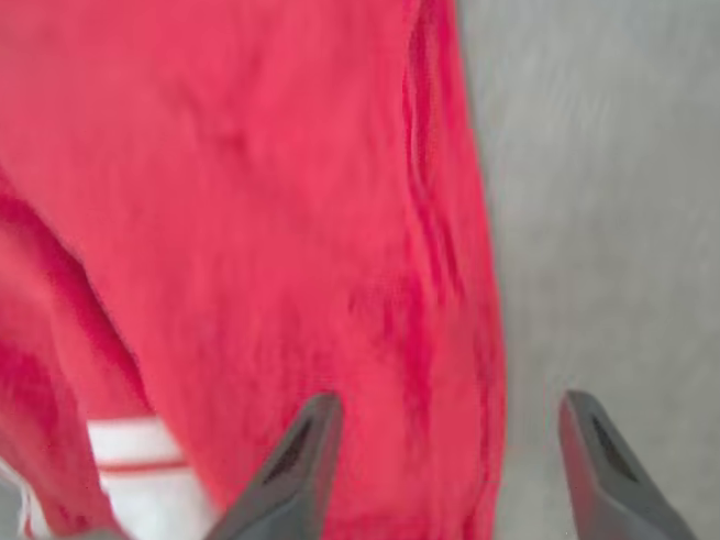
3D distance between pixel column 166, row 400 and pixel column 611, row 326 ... 135 millimetres.
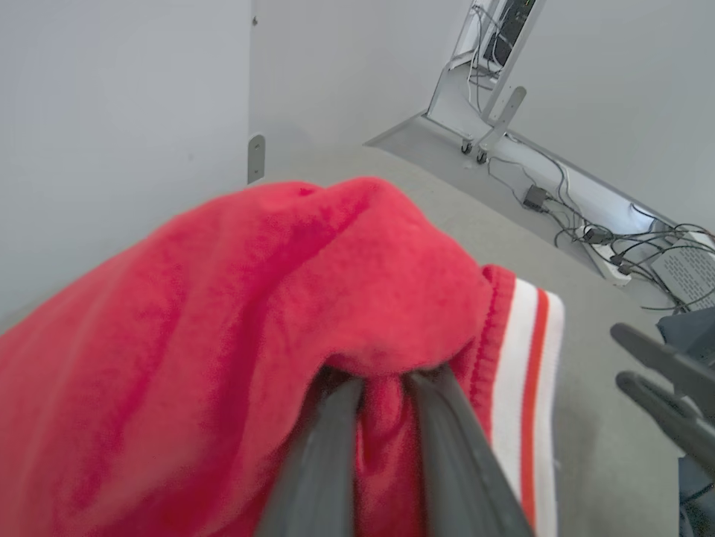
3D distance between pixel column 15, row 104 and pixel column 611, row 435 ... 547 millimetres.
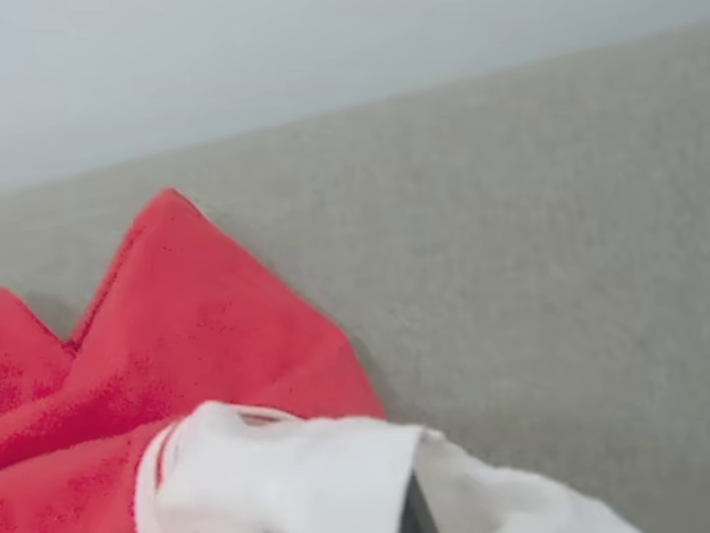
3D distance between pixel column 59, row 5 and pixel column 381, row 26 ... 204 millimetres.
